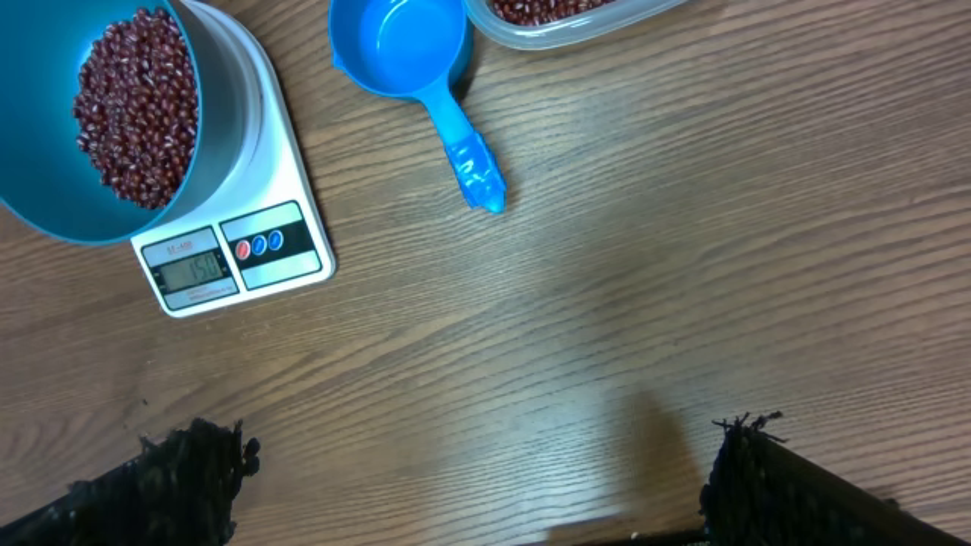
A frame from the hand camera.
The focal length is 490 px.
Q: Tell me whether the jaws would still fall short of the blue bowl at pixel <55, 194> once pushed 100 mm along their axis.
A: yes
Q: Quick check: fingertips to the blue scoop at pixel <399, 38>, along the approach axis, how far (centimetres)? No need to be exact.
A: roughly 30 cm
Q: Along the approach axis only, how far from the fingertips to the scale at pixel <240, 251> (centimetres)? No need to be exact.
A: roughly 27 cm
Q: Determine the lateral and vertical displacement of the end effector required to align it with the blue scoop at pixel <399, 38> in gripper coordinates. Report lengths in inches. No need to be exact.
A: left by 2 in; up by 3 in
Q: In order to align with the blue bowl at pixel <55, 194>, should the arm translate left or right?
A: left
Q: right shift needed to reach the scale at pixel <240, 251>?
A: no
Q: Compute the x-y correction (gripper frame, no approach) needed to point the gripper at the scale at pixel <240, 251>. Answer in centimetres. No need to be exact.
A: left by 18 cm; down by 7 cm
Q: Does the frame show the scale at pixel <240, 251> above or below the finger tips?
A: above
